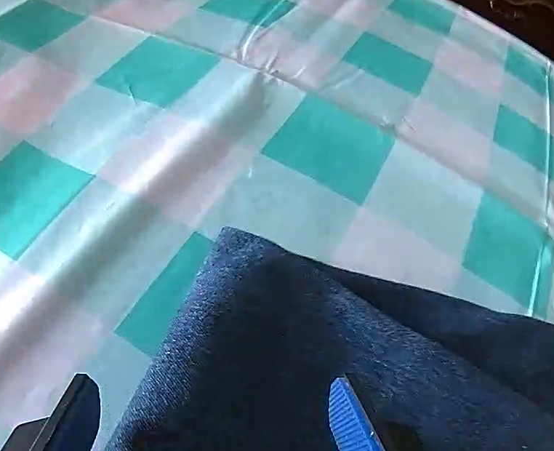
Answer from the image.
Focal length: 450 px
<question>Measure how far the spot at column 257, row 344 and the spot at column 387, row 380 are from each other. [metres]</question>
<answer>0.048 m.</answer>
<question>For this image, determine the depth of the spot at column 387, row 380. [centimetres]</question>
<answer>14.6 cm.</answer>
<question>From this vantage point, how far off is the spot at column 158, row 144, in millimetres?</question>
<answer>213 mm.</answer>
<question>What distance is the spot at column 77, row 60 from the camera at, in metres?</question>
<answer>0.244 m.</answer>
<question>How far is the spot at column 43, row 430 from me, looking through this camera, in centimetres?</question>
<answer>7.5 cm.</answer>
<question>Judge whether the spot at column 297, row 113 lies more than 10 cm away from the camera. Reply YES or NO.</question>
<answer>YES.</answer>
